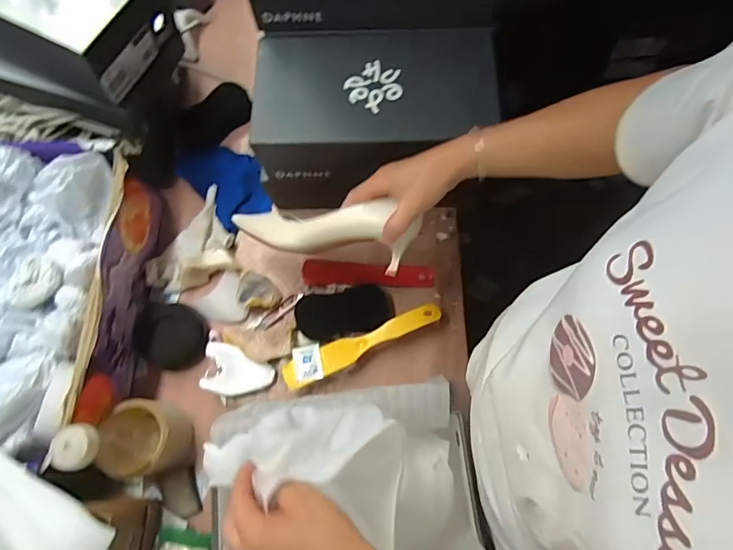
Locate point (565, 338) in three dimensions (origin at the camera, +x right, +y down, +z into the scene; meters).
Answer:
(0.131, 0.041, 0.302)

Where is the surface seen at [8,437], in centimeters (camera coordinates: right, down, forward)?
(-38.1, 17.3, 49.1)

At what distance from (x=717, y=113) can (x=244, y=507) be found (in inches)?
16.65

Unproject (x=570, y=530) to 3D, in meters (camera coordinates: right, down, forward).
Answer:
(0.132, 0.165, 0.297)

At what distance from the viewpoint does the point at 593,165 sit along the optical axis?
0.45 meters

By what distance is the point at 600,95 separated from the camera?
16.55 inches

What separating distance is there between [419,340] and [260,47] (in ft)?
1.45

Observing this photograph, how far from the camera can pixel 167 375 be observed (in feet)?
2.10

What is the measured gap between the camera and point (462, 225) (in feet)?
4.53

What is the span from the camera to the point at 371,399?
0.53 metres

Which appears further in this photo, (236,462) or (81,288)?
(81,288)

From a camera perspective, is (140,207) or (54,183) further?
(140,207)

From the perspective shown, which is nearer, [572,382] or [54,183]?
[572,382]

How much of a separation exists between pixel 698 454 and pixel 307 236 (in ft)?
1.38

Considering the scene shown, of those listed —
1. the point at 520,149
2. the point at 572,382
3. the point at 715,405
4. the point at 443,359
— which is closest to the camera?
the point at 715,405

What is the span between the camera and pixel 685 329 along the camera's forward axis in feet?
0.75

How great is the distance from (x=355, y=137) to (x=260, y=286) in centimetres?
25.4

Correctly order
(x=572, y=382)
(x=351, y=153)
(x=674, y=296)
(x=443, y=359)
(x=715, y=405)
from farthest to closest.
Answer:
(x=443, y=359), (x=351, y=153), (x=572, y=382), (x=674, y=296), (x=715, y=405)

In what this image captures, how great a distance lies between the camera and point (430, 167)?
1.554ft

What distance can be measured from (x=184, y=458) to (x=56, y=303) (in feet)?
0.83

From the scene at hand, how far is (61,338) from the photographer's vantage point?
1.741 ft

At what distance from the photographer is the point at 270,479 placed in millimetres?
381

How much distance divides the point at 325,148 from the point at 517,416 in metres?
0.36
